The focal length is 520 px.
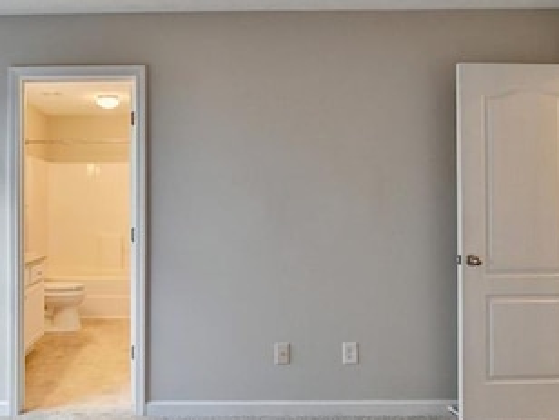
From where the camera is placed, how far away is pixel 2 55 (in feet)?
9.60

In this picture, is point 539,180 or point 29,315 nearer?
point 539,180

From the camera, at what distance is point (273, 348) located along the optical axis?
3.22 m

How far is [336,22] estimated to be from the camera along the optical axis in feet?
10.8

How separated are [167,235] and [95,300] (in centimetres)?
309

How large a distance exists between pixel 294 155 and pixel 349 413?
5.16 feet

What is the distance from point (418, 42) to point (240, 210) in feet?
4.85

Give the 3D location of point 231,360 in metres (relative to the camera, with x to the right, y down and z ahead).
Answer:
(-0.31, 0.91, 3.17)

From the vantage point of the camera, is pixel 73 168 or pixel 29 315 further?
pixel 73 168

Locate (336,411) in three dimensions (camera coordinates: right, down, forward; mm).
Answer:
(307, 1203, 3274)

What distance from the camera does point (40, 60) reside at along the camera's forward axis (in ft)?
9.73

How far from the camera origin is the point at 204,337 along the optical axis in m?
3.15

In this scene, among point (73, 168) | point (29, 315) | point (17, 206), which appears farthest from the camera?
point (73, 168)

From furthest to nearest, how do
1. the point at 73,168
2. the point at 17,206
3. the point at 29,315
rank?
1. the point at 73,168
2. the point at 29,315
3. the point at 17,206

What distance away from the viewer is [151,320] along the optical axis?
309 cm

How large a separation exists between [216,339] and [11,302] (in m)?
1.27

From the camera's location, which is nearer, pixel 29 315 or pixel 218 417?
pixel 218 417

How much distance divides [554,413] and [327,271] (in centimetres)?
150

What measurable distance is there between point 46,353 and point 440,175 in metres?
3.34

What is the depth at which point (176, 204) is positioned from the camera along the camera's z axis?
3.12 meters

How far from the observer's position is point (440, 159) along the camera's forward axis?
3.43 m

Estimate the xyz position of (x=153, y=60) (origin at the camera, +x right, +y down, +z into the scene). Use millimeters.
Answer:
(-779, -908, 3091)

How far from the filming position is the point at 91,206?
6.04 metres
